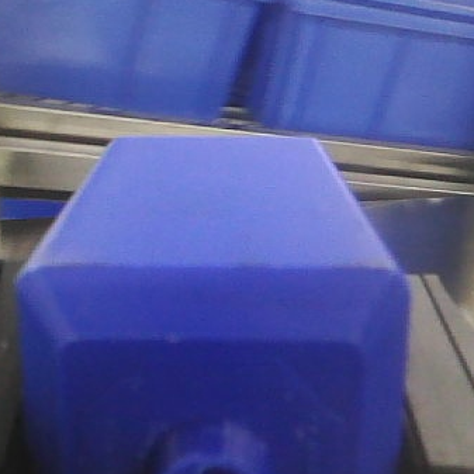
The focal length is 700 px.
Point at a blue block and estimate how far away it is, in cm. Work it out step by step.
Location: (213, 296)
Endpoints: (21, 335), (405, 335)
Size in the image = 405 - 21 = 384 px
Physical size ≈ 4.2 cm
Depth = focal length * physical size / size in the image = 700 * 4.2 / 384 = 7.7 cm
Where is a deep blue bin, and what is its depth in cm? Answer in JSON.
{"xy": [113, 17], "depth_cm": 72.4}
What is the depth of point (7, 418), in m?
0.079
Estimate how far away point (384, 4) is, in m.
0.748
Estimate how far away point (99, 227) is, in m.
0.087
